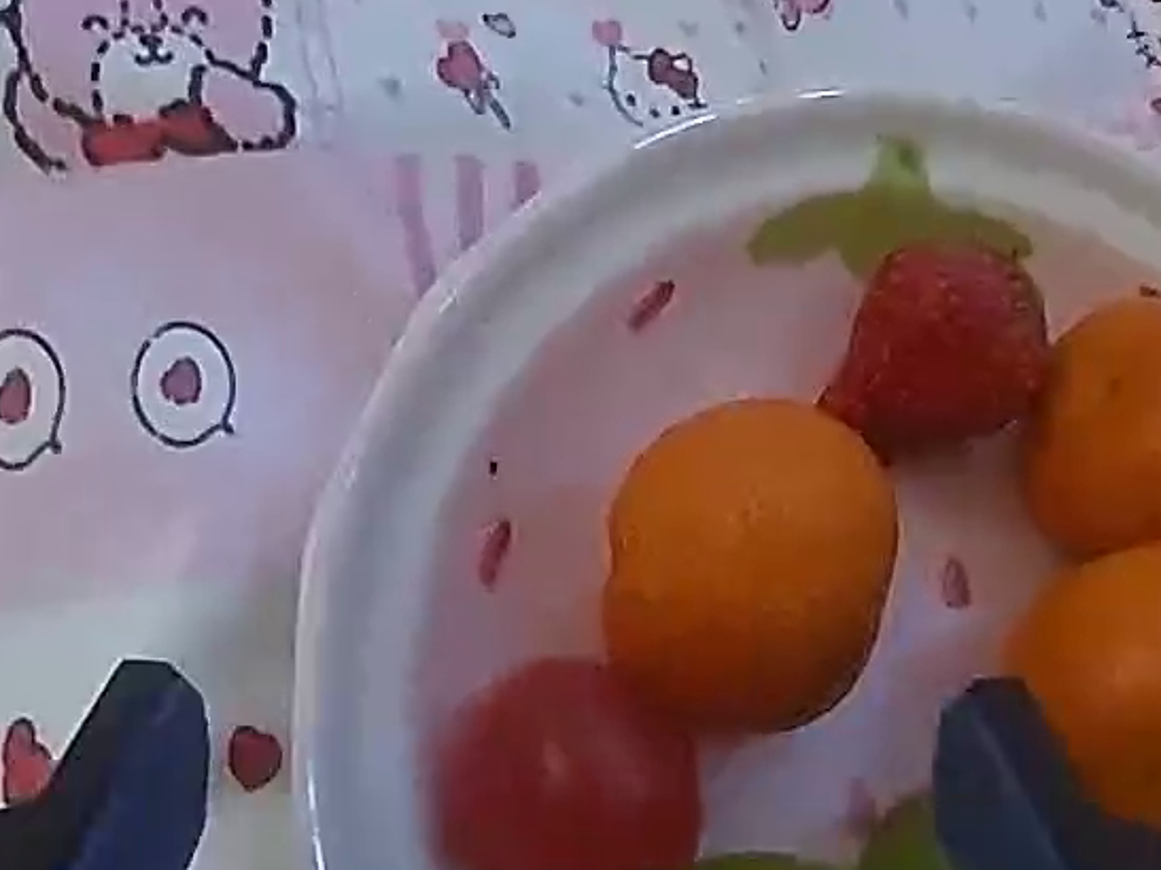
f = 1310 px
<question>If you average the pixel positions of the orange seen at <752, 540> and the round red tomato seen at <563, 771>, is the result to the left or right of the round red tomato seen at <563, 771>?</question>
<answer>Right.</answer>
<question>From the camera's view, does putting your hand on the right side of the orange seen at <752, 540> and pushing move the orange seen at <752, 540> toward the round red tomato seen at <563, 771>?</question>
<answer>Yes.</answer>
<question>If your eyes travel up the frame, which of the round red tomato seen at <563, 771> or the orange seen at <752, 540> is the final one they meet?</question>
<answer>The orange.</answer>
